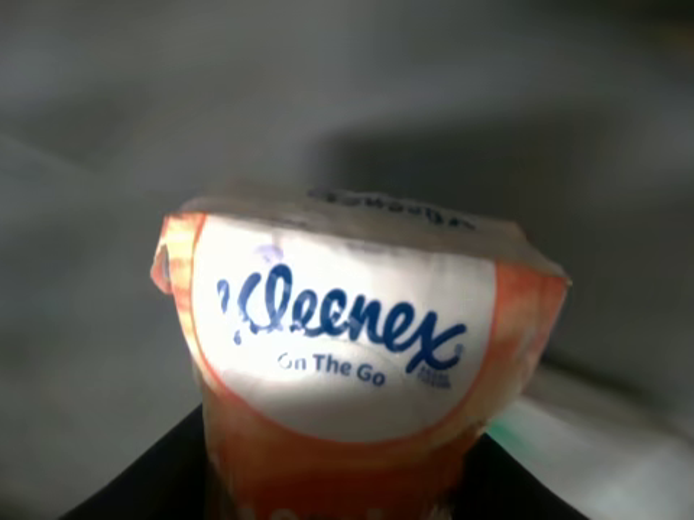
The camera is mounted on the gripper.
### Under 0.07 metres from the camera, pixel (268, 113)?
no

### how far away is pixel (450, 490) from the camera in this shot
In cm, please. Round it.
Somewhere near 7 centimetres.

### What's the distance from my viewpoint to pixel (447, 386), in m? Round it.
0.06 metres, roughly.

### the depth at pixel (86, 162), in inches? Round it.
4 inches from the camera.

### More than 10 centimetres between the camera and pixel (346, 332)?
no

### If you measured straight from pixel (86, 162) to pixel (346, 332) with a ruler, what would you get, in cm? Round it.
Best guess: 9 centimetres.

